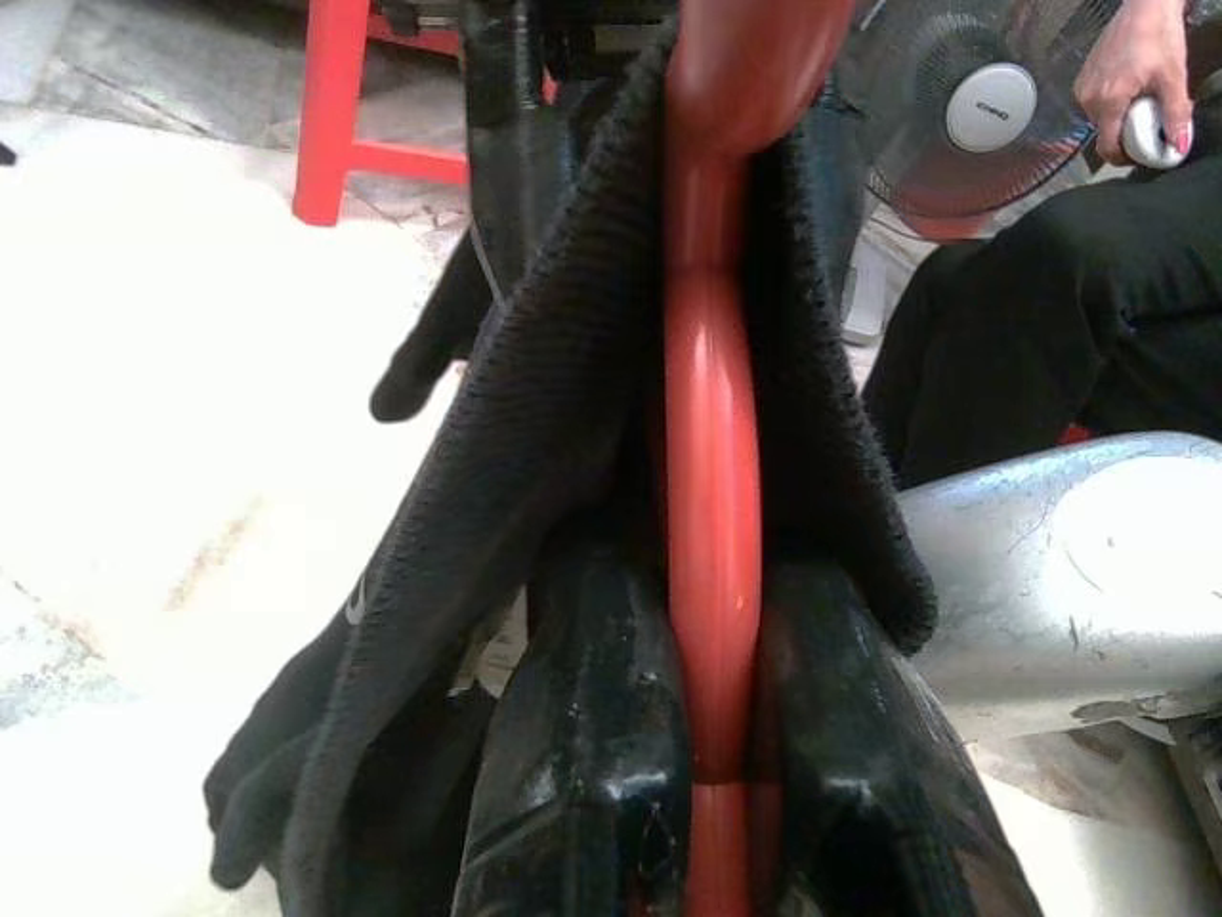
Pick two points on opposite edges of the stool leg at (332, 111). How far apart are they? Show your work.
Real size ~ 6.1 cm
Edge pixels: (302, 109), (355, 114)
Size in pixels = sqrt((355 - 302)**2 + (114 - 109)**2) = 53 px
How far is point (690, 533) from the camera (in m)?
0.065
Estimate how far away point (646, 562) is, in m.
0.073
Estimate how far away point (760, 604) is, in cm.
6.9
